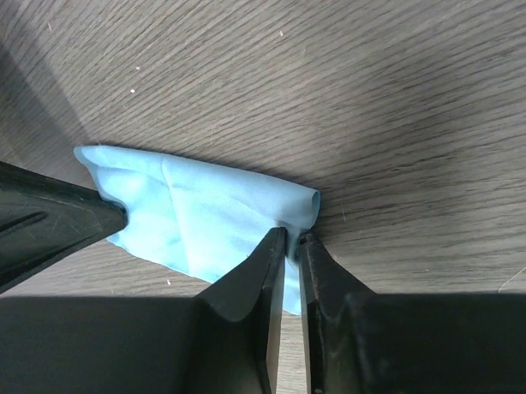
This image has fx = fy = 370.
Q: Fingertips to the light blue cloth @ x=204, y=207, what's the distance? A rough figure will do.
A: 0.04 metres, roughly.
